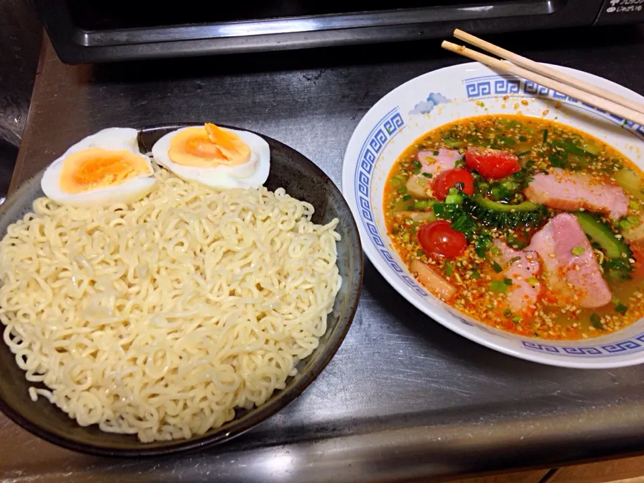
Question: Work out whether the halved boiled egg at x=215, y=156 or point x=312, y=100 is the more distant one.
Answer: point x=312, y=100

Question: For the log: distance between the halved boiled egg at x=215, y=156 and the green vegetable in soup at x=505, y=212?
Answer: 0.152 m

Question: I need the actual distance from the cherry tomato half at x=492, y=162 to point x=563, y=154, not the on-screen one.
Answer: 0.048 m

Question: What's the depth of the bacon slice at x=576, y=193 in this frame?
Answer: 0.332 m

